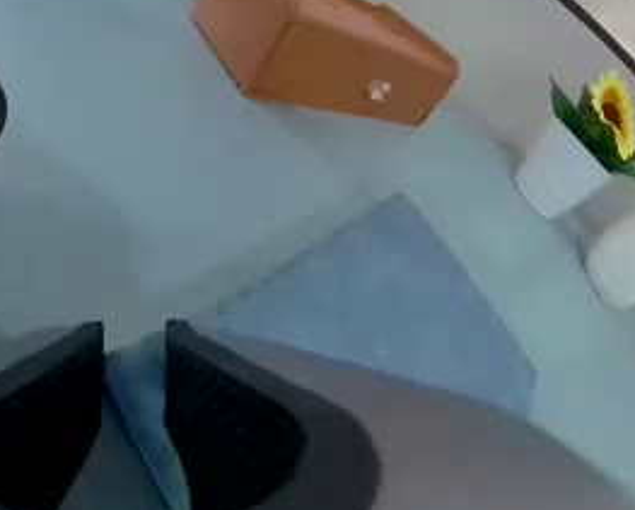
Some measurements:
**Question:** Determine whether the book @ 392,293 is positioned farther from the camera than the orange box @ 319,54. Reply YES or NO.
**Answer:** NO.

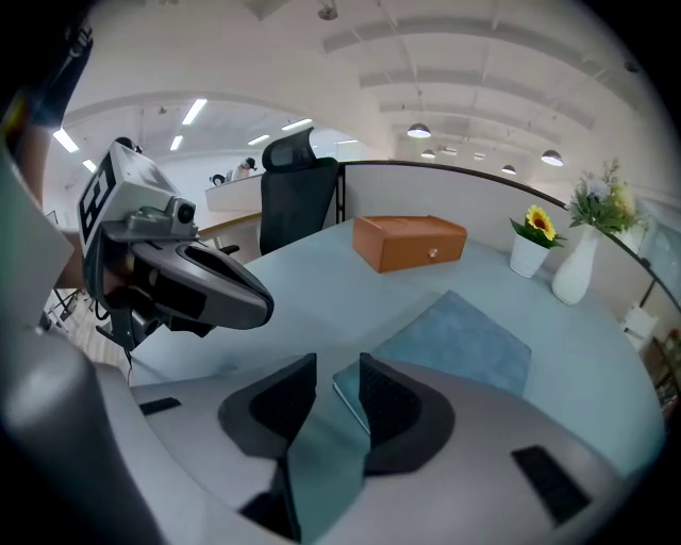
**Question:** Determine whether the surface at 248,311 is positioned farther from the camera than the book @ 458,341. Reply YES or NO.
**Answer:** NO.

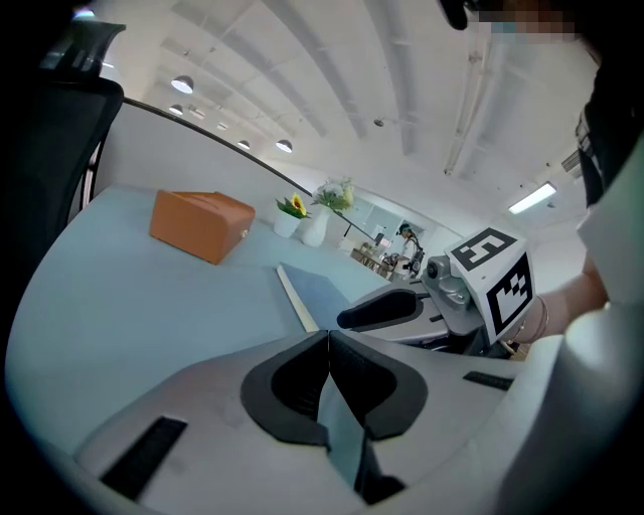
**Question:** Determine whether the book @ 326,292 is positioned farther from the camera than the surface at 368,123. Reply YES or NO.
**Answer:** NO.

